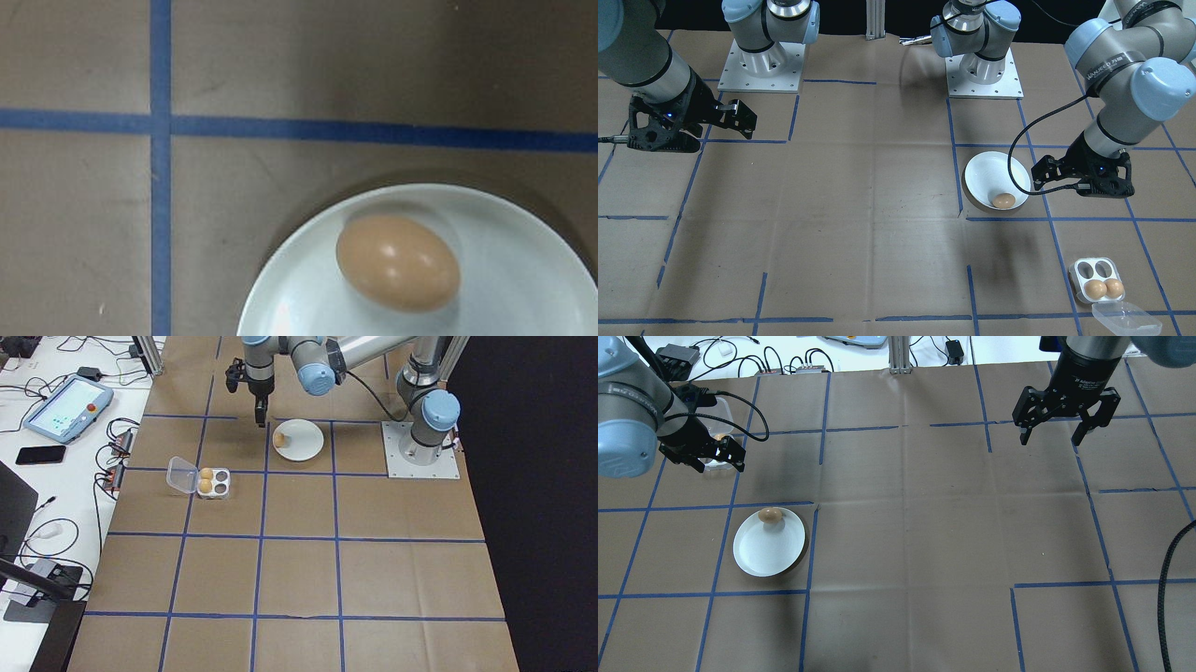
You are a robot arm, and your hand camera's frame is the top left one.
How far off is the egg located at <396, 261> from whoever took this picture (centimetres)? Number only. 28.8
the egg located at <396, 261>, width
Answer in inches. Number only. 2.4
